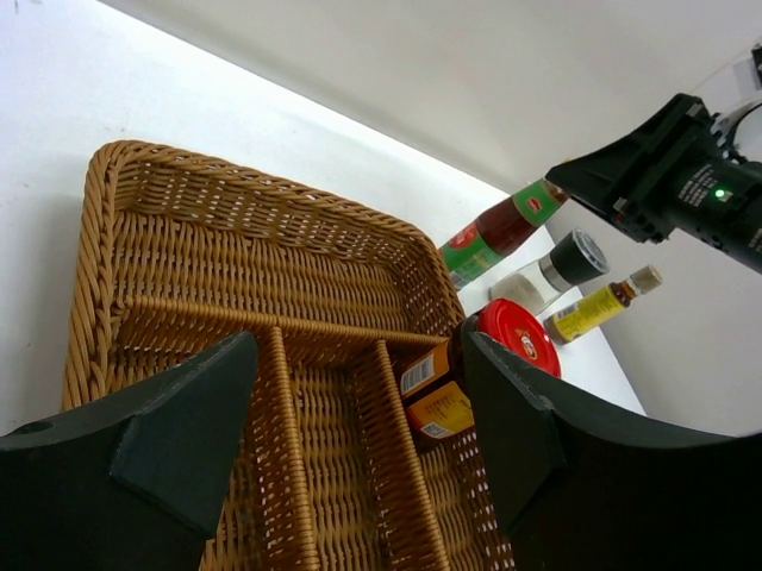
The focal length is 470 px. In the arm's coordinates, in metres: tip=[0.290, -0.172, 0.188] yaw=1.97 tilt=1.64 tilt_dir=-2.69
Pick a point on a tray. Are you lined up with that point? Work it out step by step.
Tray: pixel (205, 249)
Spot straight below the gripper: (176, 498)
Offset right in the picture ≈ -0.033 m, after correcting for the viewing angle (in raw pixels, the point is right of the landing spot)
Offset up in the picture ≈ 0.171 m
Picture right, in the arm's axes = (cos(yaw), sin(yaw)) = (cos(1.97), sin(1.97)) = (-0.389, 0.921)
Picture up, in the arm's axes = (-sin(yaw), cos(yaw)) = (-0.921, -0.389)
Move = offset right · picture right + offset up · picture up = -0.033 · (-0.389, 0.921) + 0.171 · (-0.921, -0.389) = (-0.145, -0.097) m
Target = tip + move = (0.290, -0.172) + (-0.145, -0.097) = (0.145, -0.269) m
Length of the move = √((-0.145)² + (-0.097)²) = 0.174 m
Lined up (within 0.02 m)? 0.174 ≥ 0.02, so no
